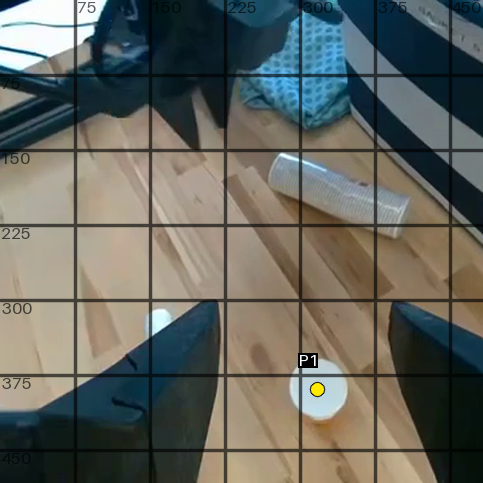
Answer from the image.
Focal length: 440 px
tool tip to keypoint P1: 255 mm.
